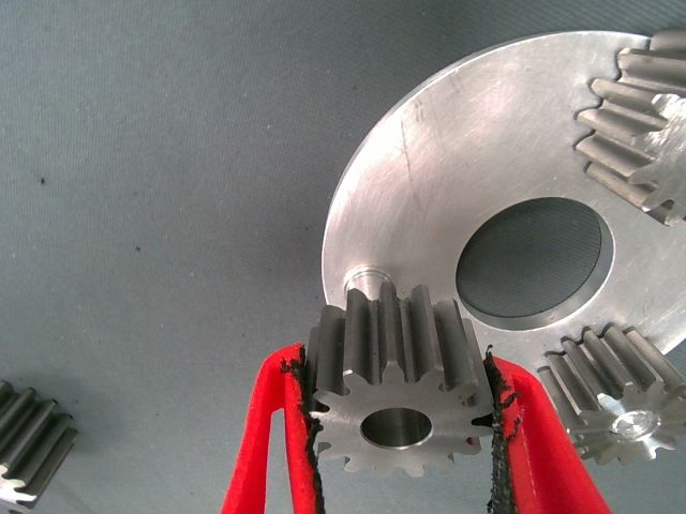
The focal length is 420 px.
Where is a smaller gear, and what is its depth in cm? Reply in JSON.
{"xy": [617, 393], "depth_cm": 13.0}
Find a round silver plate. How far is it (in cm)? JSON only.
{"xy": [477, 144], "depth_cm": 11.7}
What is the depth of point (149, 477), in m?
0.202
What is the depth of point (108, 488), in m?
0.207
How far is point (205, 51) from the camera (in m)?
0.111
